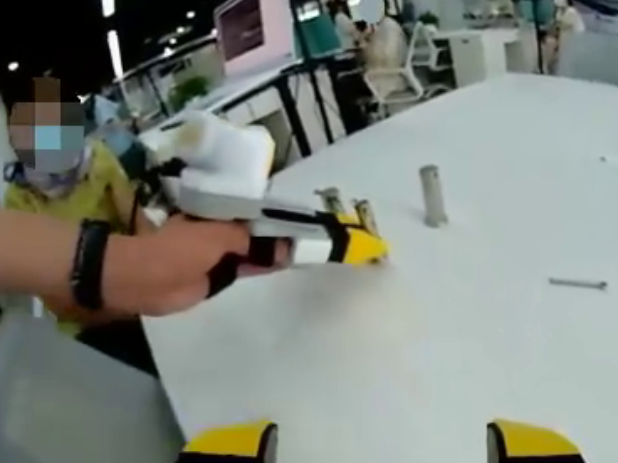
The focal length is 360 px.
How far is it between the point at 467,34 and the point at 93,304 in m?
3.621

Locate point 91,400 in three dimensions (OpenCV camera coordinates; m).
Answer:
(-0.185, 0.127, 0.227)

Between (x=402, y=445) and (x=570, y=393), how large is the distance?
115mm

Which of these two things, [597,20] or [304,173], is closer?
[304,173]

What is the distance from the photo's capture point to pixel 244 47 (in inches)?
32.92

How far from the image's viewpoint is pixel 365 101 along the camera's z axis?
237.4 cm

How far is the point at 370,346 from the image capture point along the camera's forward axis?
0.853ft

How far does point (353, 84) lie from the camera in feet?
7.760

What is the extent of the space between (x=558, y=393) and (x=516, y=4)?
478.8cm

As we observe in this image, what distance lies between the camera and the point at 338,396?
0.231m

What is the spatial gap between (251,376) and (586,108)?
79.1cm

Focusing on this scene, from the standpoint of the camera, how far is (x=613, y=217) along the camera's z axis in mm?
274

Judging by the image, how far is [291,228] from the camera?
27.9cm

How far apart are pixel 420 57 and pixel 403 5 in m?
1.759

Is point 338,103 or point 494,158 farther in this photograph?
point 338,103

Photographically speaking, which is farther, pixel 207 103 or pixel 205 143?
pixel 207 103

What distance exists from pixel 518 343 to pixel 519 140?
410 mm

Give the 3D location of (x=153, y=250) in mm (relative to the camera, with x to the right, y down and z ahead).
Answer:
(-112, 11, 238)

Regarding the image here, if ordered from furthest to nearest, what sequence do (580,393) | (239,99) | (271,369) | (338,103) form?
1. (338,103)
2. (239,99)
3. (271,369)
4. (580,393)

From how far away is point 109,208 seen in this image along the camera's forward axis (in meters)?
0.925

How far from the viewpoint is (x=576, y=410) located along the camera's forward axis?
150 mm

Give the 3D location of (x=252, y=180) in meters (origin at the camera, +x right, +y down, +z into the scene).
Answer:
(-0.041, -0.037, 0.251)

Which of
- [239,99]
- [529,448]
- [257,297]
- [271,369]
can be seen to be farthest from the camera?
[239,99]
